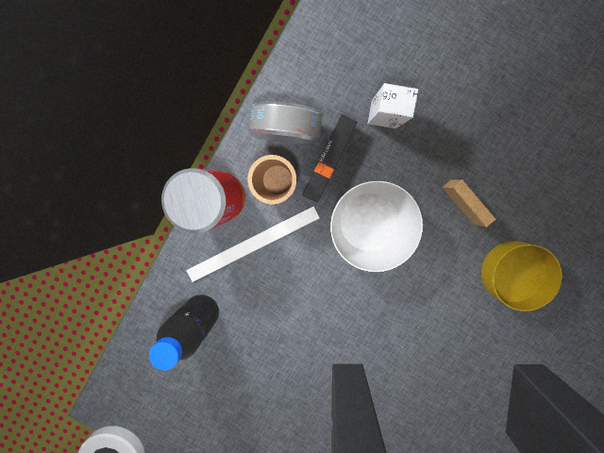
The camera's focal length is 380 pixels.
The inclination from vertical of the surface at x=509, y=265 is 90 deg.
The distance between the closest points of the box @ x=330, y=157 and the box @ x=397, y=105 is 1.6 cm.
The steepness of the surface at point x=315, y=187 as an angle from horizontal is 0 deg.
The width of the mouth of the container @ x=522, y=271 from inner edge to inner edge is 8.2 cm.
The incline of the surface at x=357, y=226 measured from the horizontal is 0 deg.
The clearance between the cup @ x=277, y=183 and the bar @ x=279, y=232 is 2.8 cm.
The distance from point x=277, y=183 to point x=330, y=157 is 7.8 cm.
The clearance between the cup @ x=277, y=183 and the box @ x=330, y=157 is 1.2 cm.
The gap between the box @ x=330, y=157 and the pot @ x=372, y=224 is 2.2 cm.
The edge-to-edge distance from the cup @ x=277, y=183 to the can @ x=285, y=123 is 2.2 cm.
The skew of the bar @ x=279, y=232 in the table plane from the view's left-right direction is 27 deg.
